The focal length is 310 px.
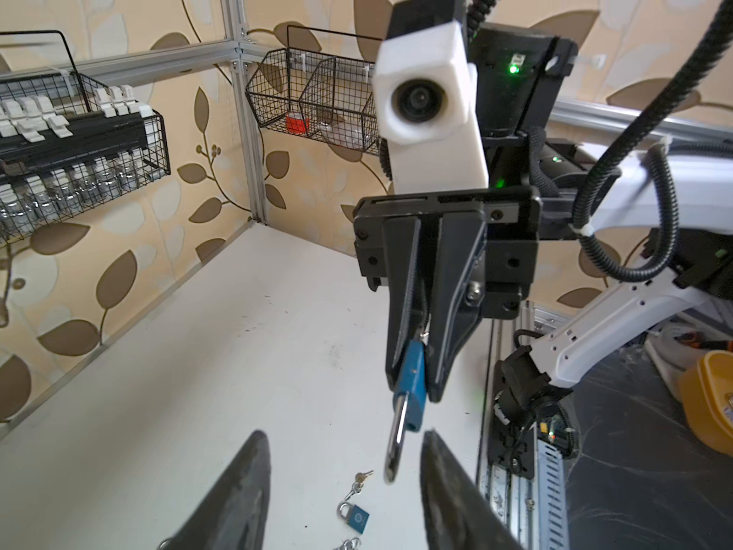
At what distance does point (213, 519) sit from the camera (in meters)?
0.060

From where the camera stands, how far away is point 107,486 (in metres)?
0.423

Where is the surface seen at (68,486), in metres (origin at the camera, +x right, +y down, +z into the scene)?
(-0.437, 0.289, 0.418)

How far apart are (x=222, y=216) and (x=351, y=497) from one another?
69.9cm

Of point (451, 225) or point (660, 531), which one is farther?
point (660, 531)

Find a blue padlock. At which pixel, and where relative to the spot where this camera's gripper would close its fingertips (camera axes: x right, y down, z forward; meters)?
[412,376], offset (0.025, -0.014, 0.028)

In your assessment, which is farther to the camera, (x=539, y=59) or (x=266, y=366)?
(x=266, y=366)

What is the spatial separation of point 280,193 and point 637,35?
0.799 m

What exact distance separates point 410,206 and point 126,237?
2.131ft

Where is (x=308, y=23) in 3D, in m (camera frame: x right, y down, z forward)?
(-0.123, -0.486, 0.625)

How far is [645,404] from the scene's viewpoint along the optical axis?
2.068 ft

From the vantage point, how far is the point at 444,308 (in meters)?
0.135

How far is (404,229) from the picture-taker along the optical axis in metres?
0.163

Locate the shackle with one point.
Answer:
(395, 443)

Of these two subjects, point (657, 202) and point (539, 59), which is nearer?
point (539, 59)

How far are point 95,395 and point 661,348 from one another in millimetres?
1136

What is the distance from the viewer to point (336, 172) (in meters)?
0.807

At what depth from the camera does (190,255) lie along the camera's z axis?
2.476 ft

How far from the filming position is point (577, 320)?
17.79 inches
